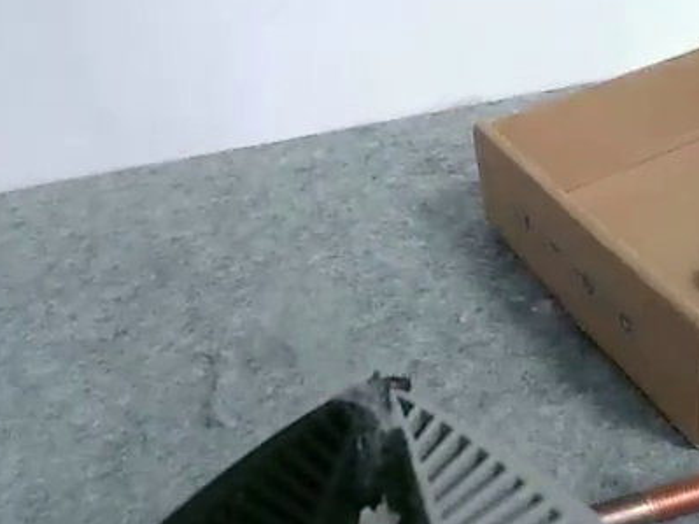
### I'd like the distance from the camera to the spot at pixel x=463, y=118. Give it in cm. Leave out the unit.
44.6

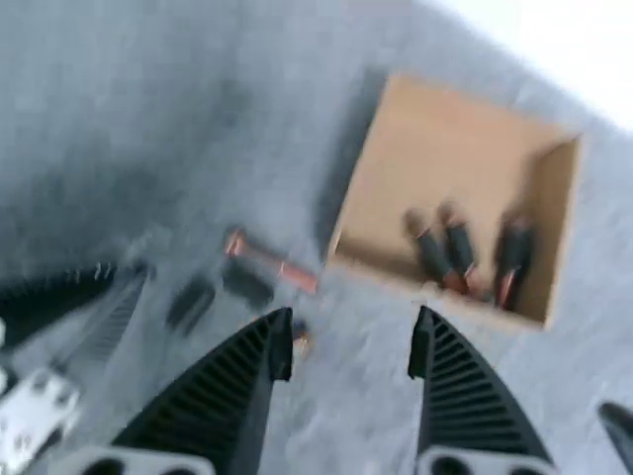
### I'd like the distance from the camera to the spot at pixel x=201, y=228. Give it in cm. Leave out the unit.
33.7

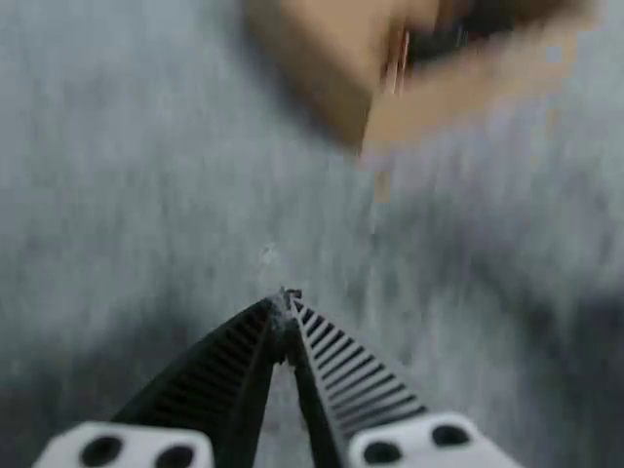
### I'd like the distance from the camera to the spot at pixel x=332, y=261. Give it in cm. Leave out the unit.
19.6

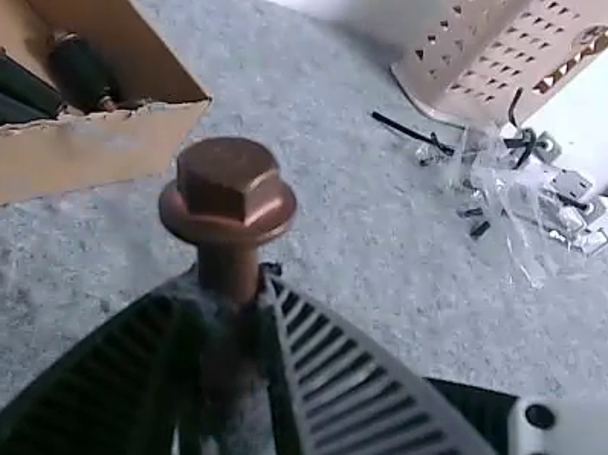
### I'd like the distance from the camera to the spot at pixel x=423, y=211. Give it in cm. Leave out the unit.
46.8

